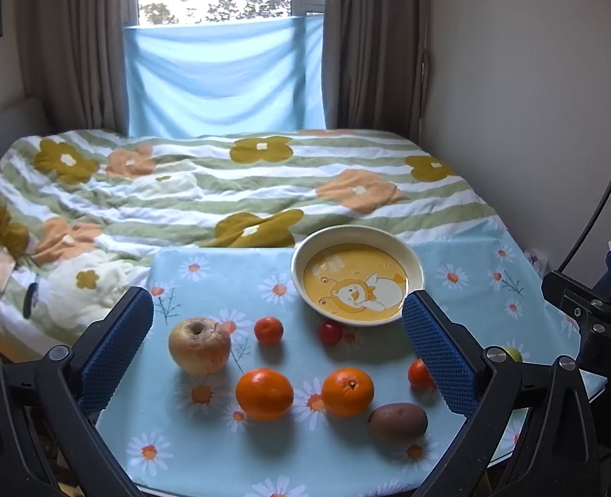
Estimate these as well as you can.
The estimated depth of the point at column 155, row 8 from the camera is 102.5 cm.
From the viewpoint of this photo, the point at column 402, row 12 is 112.1 cm away.
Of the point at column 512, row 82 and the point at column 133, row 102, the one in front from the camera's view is the point at column 512, row 82.
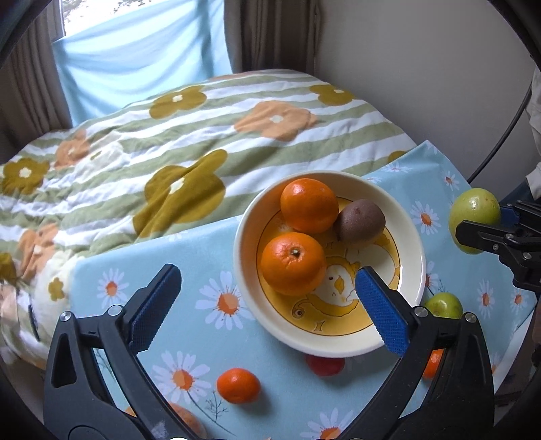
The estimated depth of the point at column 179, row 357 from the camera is 14.7 cm.
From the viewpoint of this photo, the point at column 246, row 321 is 17.5 cm away.
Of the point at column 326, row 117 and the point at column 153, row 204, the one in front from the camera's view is the point at column 153, row 204.
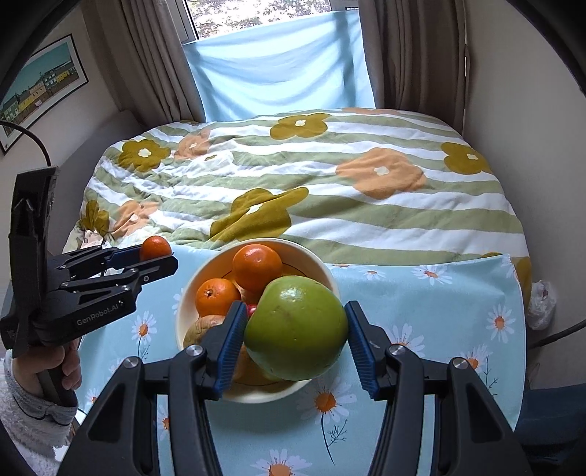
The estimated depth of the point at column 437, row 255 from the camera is 44.2 cm.
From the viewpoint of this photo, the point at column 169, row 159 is 102.4 cm away.
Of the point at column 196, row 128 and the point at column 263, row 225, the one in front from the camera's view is the point at column 263, row 225.
